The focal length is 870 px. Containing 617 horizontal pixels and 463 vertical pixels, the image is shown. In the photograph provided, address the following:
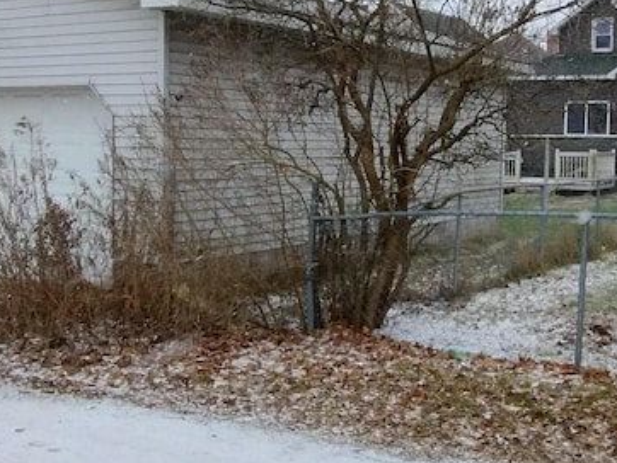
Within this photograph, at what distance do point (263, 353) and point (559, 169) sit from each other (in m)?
21.0

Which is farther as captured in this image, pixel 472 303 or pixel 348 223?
pixel 472 303

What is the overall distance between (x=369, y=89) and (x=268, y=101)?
0.90m

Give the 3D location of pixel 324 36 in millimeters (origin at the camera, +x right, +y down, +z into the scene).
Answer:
(138, -1659, 7326)

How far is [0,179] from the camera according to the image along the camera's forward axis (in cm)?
792

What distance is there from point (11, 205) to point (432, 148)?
3800 mm

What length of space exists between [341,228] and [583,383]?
251cm

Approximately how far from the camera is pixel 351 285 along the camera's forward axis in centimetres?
761

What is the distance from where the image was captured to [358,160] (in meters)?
7.67

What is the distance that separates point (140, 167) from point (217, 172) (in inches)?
31.5

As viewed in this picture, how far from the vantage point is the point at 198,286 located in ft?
23.1

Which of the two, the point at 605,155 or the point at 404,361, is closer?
the point at 404,361

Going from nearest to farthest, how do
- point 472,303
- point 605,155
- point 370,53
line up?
point 370,53, point 472,303, point 605,155

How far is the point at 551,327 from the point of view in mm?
8184

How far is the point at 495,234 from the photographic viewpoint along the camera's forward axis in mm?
12885

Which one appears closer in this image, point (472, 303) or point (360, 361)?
point (360, 361)

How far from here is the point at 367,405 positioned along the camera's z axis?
542 centimetres

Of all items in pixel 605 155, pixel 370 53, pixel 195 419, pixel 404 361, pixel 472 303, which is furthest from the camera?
pixel 605 155

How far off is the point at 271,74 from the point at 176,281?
6.93ft

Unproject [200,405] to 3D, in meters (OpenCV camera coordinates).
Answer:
(-0.69, 1.11, 5.56)

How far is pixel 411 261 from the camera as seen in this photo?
26.6 feet

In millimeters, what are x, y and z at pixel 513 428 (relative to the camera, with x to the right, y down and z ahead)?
(1185, 1135, 5023)

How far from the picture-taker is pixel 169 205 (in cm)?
717
